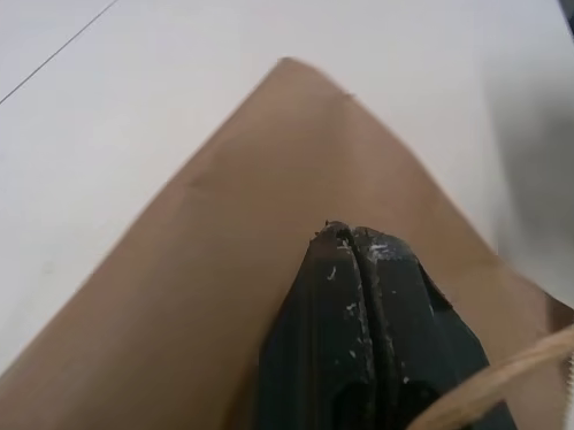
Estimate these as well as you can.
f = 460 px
the point at [285, 307] observed depth (m):
0.071
farther of the point at [566, 133] and the point at [520, 202]:
point at [566, 133]
direct distance the point at [285, 307]–the point at [295, 296] (m):
0.002
the point at [518, 185] ↔ the point at [45, 271] distance (m):
0.238
the point at [518, 185] z-depth (m):
0.244
distance camera to the point at [45, 271] (m):
0.196
